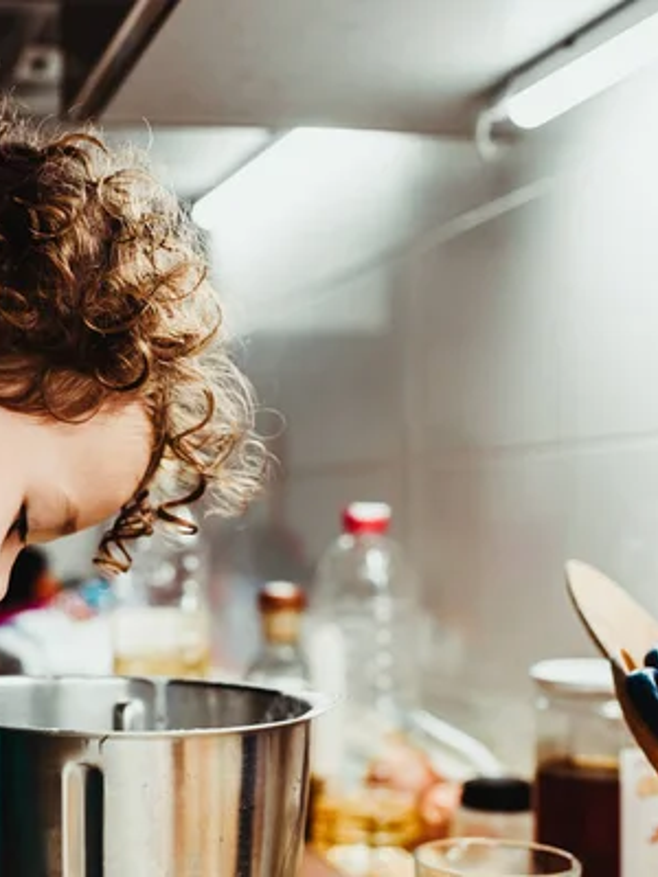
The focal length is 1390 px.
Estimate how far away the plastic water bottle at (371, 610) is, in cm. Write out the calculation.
Opposite edges: (364, 501), (364, 706)
Real span: about 20.9 cm
Apparent span = 706 - 501 = 205 px
Distance from the camera = focal length * real span / apparent span = 1390 * 20.9 / 205 = 141.7 cm
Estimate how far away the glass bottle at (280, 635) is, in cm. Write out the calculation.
Opposite edges: (292, 582), (275, 686)
Real span: about 9.8 cm
Apparent span = sqrt((292 - 275)^2 + (686 - 582)^2) = 105 px
Distance from the camera = focal length * real span / apparent span = 1390 * 9.8 / 105 = 129.7 cm
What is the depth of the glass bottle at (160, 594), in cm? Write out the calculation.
Opposite edges: (160, 528), (160, 676)
Real span: about 14.3 cm
Apparent span = 676 - 528 = 148 px
Distance from the camera = focal length * real span / apparent span = 1390 * 14.3 / 148 = 134.3 cm
